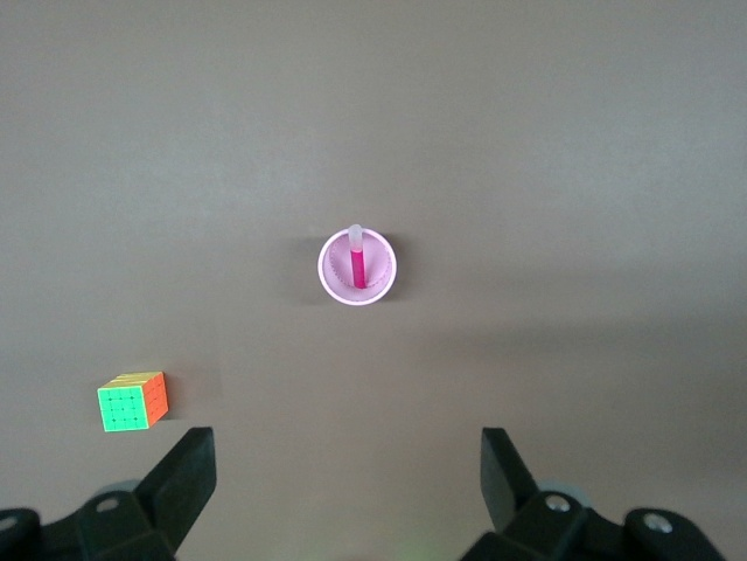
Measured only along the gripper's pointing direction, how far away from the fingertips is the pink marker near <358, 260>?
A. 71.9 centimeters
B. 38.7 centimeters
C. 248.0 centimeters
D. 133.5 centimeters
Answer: B.
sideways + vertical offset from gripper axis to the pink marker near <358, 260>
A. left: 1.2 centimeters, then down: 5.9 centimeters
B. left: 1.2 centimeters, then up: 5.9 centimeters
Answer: B.
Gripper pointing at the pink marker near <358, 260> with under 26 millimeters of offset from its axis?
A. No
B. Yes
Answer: A.
